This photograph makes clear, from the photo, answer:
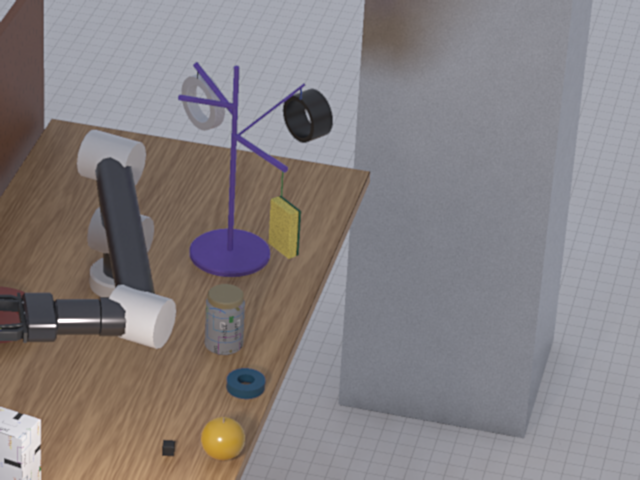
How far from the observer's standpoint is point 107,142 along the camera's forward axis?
506.2 cm

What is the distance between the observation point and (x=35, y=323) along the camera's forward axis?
4712 millimetres

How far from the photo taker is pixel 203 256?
5.362 meters

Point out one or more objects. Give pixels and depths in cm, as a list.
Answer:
- sponge (284, 227): 515.8 cm

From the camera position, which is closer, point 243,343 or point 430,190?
point 243,343

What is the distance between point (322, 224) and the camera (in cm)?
550.7

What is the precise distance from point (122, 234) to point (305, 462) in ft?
4.536

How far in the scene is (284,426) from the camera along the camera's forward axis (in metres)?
6.259

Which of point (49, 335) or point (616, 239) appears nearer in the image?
point (49, 335)

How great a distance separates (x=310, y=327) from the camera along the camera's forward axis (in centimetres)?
659.5

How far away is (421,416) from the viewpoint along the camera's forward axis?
20.653ft

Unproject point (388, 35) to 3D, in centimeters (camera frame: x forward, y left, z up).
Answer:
(579.8, -14.4, 42.9)

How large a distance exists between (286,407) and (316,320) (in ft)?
1.190

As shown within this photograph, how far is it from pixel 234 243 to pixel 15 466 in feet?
3.029

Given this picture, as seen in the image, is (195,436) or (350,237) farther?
(350,237)

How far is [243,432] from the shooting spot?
4831mm

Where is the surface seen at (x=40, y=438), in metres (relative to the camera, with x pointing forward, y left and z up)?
(4.668, 0.472, -0.335)

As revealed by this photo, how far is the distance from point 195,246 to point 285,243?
282mm
